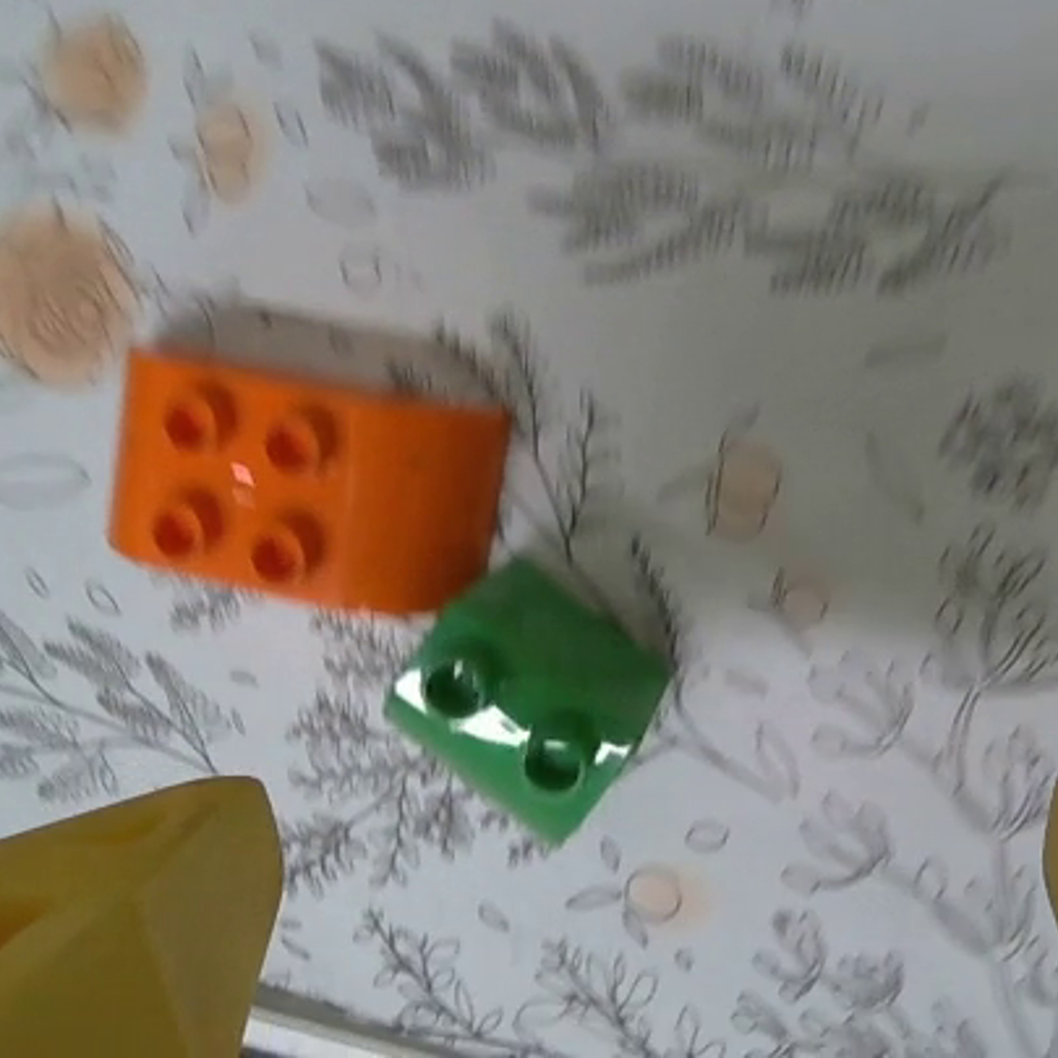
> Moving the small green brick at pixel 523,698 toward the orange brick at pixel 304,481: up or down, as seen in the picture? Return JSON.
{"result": "up"}
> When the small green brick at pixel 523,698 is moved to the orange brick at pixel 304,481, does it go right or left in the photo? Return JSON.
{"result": "left"}
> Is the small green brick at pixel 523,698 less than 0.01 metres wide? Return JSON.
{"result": false}
